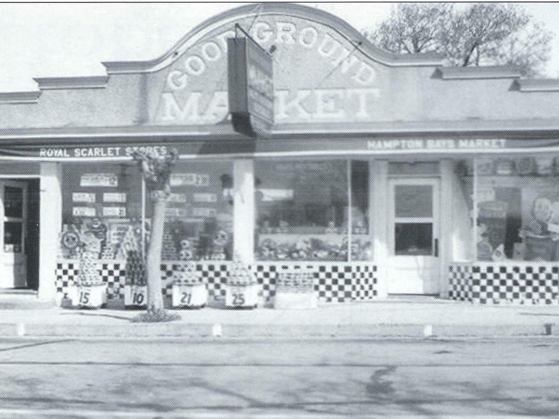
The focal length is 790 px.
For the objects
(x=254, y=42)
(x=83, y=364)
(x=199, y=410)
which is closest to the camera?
(x=199, y=410)

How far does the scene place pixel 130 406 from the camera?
24.4 feet

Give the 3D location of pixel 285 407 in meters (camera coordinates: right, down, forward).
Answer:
(0.06, 1.83, 7.34)

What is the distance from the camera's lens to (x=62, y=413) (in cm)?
722

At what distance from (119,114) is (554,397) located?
38.3ft

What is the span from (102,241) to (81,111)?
9.13 feet

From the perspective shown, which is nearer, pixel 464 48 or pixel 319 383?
pixel 319 383

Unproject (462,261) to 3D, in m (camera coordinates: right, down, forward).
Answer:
(3.78, 1.06, 16.31)

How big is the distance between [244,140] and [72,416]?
31.8 feet

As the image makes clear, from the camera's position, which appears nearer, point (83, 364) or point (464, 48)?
point (83, 364)

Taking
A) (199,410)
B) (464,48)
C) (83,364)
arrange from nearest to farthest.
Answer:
(199,410)
(83,364)
(464,48)

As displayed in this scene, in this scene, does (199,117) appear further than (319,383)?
Yes

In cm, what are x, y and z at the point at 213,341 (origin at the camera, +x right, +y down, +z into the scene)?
(-102, 206, 1239)

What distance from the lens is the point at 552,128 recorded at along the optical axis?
49.8 feet

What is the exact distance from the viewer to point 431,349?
11.1m

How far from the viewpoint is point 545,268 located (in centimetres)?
1561

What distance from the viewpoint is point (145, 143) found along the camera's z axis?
16.5 m

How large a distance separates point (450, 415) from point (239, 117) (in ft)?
28.3

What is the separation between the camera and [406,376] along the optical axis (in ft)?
29.0

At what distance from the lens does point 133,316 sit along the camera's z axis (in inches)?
584

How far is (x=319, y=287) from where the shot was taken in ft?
53.7

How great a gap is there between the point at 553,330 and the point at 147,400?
7427 millimetres

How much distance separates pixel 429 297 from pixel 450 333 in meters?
3.93
